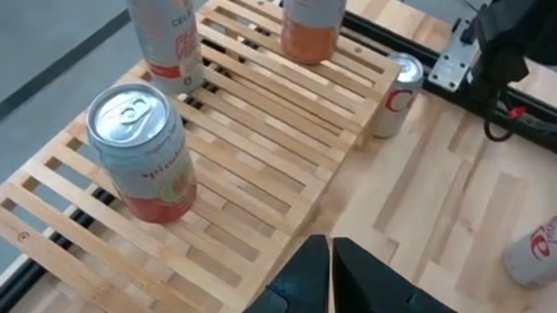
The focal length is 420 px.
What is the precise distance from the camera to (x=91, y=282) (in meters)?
0.343

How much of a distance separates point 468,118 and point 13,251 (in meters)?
1.406

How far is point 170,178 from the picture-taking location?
31.2cm

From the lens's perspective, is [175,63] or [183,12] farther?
[175,63]

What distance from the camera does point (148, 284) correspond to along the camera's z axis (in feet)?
1.122

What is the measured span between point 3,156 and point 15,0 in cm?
88.0

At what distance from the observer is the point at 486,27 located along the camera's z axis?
0.586 m

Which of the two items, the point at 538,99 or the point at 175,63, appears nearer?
the point at 175,63

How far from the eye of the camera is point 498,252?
55.1 cm

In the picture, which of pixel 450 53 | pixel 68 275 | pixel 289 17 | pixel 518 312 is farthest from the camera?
pixel 450 53

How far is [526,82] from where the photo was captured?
2.367 ft

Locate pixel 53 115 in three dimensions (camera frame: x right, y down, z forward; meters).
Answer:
(-0.883, -0.158, 1.658)

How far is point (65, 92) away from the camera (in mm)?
1725

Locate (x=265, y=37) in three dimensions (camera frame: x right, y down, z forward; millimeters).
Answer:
(-15, -142, 507)

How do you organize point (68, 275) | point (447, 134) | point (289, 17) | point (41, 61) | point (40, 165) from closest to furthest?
point (68, 275)
point (40, 165)
point (289, 17)
point (447, 134)
point (41, 61)

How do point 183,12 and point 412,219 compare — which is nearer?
point 183,12

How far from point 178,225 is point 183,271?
41mm

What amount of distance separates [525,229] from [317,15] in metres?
0.424

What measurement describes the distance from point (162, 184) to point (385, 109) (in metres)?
0.370

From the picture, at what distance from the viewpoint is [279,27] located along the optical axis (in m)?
0.518

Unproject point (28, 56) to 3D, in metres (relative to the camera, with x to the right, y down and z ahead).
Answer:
(-1.064, -0.423, 1.817)

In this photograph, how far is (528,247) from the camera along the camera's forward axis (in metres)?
0.492

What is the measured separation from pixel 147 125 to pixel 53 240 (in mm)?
185
